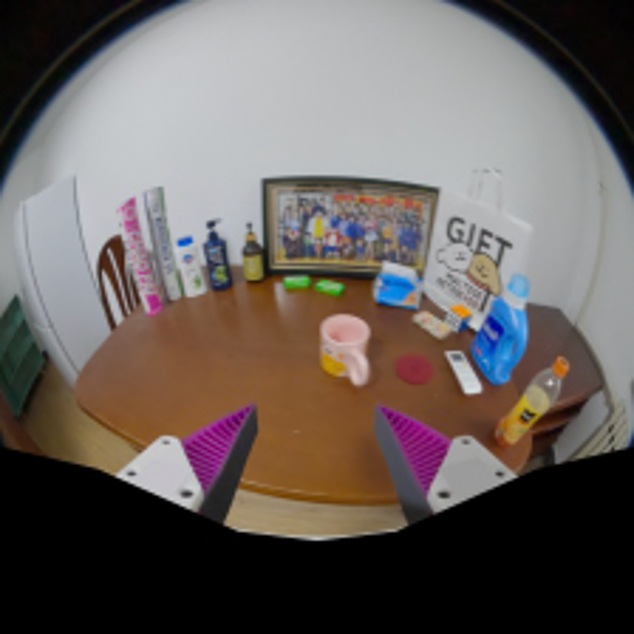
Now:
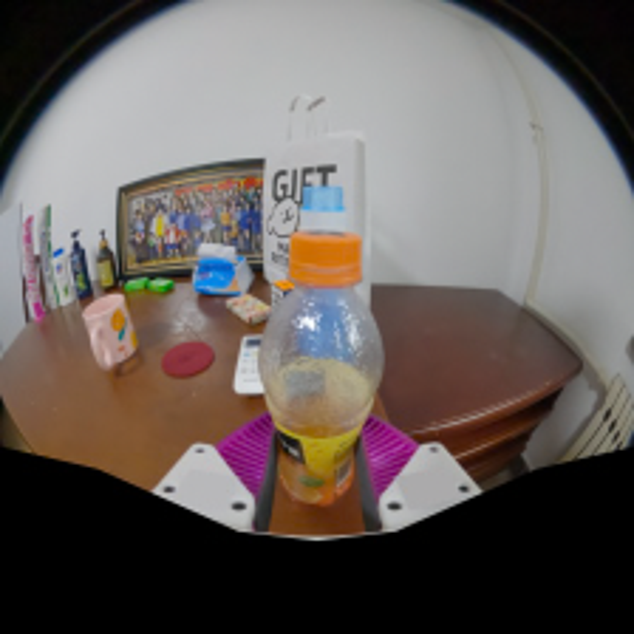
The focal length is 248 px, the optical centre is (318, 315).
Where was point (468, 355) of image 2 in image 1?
hidden
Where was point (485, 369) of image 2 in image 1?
hidden
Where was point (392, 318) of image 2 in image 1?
hidden
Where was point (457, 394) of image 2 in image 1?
hidden
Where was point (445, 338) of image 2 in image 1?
hidden
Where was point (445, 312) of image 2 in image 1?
hidden
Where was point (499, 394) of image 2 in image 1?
hidden
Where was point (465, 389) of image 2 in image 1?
hidden
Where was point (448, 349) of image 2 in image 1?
hidden
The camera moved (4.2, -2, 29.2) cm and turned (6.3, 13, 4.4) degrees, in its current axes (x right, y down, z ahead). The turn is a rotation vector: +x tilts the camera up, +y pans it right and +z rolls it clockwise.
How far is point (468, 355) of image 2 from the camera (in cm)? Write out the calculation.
Match in image 1: hidden, so can't triangulate
Depth by eye ~ 59.7 cm
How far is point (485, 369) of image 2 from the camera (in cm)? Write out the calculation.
Match in image 1: hidden, so can't triangulate
Depth by eye ~ 53.8 cm
